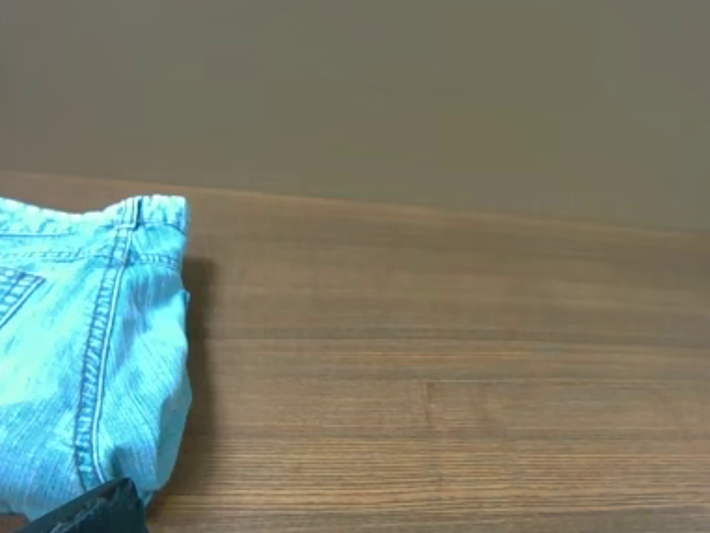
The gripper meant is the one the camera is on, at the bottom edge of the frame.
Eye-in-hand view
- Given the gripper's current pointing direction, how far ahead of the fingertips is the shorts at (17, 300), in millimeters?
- about 214 mm
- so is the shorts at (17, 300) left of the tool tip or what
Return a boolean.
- true
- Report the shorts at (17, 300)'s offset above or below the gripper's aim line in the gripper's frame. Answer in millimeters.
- down by 71 mm
